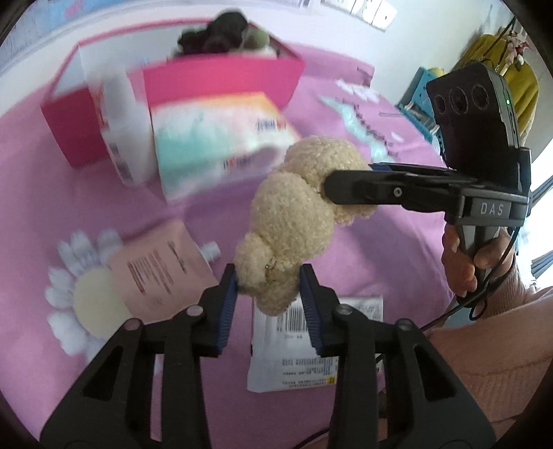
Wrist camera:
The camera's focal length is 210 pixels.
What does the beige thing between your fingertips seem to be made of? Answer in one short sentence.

It seems to be made of soft, fluffy fabric.

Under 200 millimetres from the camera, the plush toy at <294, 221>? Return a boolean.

true

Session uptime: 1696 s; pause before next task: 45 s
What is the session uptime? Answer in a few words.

1696 seconds

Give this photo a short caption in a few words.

Fluffy beige object between two grippers

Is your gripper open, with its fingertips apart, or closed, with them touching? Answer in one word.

Open

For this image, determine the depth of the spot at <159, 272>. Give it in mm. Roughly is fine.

Relative to the camera, the spot at <159, 272> sits at a depth of 132 millimetres.

